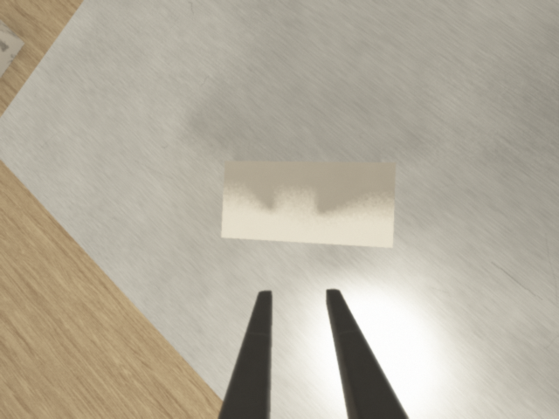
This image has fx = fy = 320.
- Which has the larger depth value, the point at (204, 195) or the block at (310, 202)? Tell me briefly.
- The more distant is the point at (204, 195).
- How much further from the lens than the point at (489, 166) is the point at (122, 304)? Answer in cm. Tell me briefly.
- Looks like 84.6cm.
- Please tell me the depth of the point at (79, 344) as seen from the camera. Answer in cm. Tell me briefly.
- About 108.1cm.
- Tell me the distance from the viewpoint to the point at (243, 57). Answer in cm. Tell me briefly.
- The camera is 24.0cm from the point at (243, 57).
- Please report the distance between the lens and the point at (445, 365). Answer in cm. Tell me briefly.
- Roughly 20.9cm.
- The block at (310, 202) from the point at (243, 57), distance? Answer in cm. Tell me briefly.
- approx 13.5cm
- What's the 3D distance the point at (204, 195) to the point at (489, 166)? Answer in cm. Tell me briefly.
- Roughly 19.6cm.
- Say the depth of the point at (413, 374). Answer in cm. Tell me briefly.
- Approximately 21.3cm.
